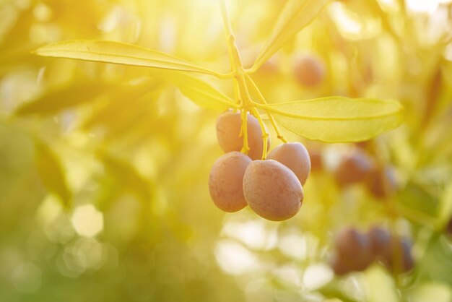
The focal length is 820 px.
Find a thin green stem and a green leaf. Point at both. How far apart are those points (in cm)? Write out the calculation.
Thin green stem: pixel (265, 102), depth ≈ 26.3 cm
Green leaf: pixel (118, 55), depth ≈ 25.4 cm
Gap in the image plane ≈ 4.8 cm
Depth gap = 26.3 - 25.4 = 0.9 cm
Total distance = sqrt(gap in the image plane^2 + depth gap^2) = sqrt(4.8^2 + 0.9^2) = 4.9 cm
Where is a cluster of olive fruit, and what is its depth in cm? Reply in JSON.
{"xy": [256, 173], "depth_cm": 25.0}
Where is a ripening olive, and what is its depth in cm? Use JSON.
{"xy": [272, 190], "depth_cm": 24.7}
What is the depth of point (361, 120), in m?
0.258
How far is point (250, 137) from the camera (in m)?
0.274
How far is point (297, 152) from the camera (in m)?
0.260
